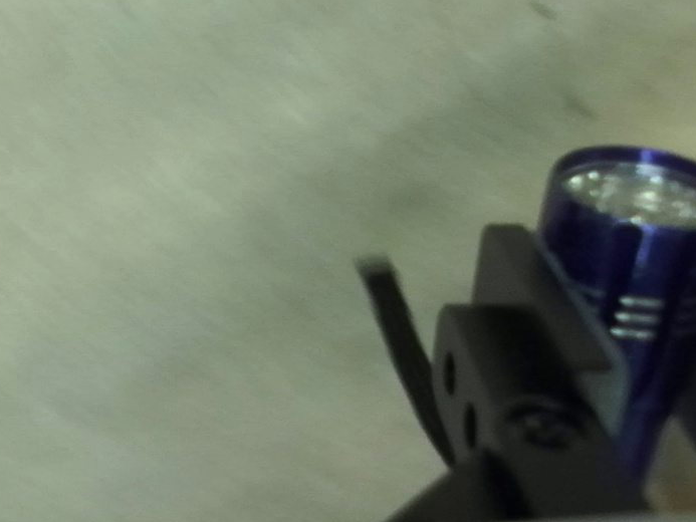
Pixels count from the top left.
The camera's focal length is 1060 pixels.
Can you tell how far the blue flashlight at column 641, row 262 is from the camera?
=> About 15.8 centimetres.
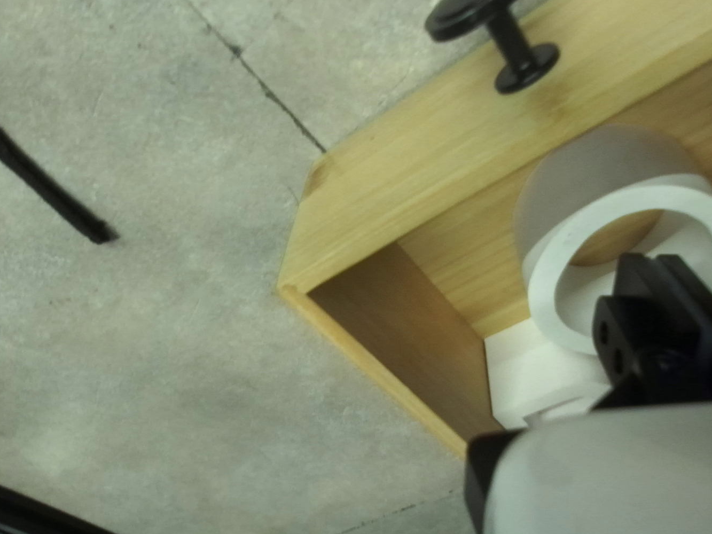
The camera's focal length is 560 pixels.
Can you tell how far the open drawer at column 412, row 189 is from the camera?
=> About 13.4 centimetres.
